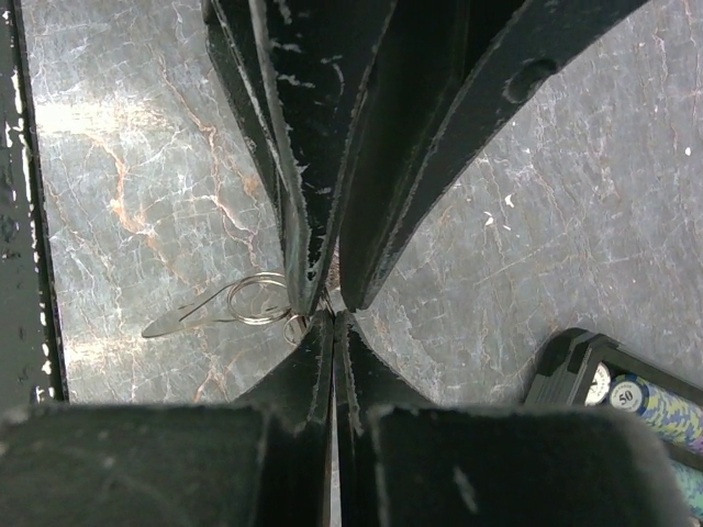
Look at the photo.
What is the depth value of pixel (296, 378)?
90 mm.
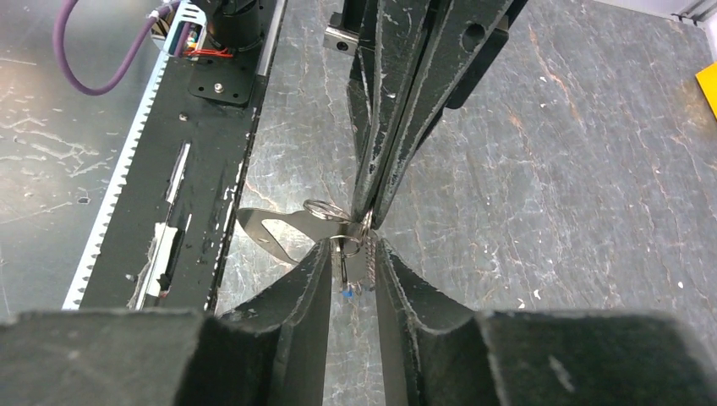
What is the depth value of pixel (123, 276)?
353 mm.
